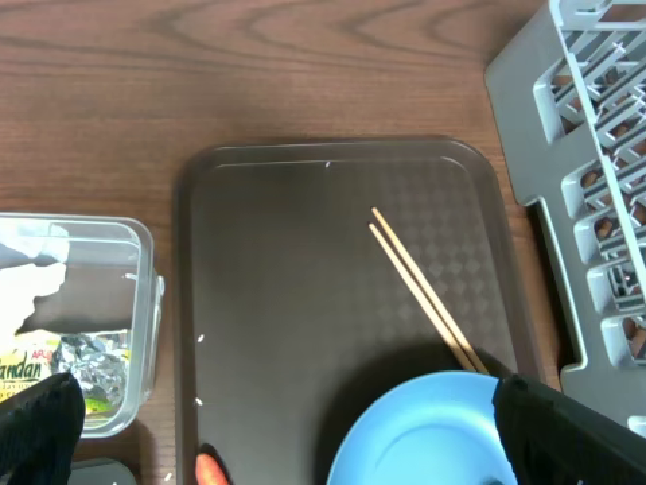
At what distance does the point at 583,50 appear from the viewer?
18.55 inches

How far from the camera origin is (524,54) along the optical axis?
422 mm

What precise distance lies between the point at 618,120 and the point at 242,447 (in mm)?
421

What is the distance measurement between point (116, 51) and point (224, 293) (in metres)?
0.270

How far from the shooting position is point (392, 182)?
420mm

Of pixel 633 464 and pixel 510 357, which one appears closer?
pixel 633 464

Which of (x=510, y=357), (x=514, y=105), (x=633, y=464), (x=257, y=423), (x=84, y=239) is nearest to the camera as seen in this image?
(x=633, y=464)

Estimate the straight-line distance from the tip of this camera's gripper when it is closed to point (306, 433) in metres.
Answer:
0.273

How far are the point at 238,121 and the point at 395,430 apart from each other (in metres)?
0.305

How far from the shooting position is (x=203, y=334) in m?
0.351

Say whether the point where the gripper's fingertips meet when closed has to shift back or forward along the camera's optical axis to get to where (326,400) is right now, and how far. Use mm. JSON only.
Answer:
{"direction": "forward", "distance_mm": 257}

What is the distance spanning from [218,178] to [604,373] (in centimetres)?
35.4

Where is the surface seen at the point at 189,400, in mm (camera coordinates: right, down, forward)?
(-105, 124, 334)

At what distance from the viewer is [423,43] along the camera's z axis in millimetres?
482

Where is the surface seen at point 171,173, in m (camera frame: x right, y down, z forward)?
(-0.139, -0.063, 0.390)

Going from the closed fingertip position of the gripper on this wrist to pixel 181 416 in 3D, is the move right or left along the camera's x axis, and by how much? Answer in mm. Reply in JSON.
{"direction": "left", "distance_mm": 102}

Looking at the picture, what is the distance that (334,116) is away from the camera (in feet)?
1.431

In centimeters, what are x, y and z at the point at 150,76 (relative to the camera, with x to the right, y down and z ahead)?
(-17.1, -16.4, 41.9)

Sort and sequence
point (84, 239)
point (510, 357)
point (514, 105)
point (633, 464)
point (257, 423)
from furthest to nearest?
point (514, 105), point (510, 357), point (257, 423), point (84, 239), point (633, 464)

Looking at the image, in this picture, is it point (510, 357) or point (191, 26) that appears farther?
point (191, 26)

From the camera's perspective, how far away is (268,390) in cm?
34.7

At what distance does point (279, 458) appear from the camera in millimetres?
334

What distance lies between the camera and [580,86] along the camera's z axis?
365mm

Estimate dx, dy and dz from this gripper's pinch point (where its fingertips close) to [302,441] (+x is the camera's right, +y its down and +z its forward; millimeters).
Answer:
(-9, 121, 245)

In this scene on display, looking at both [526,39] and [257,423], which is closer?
[257,423]

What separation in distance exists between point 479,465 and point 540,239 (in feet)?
0.691

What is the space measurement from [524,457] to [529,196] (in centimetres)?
37.5
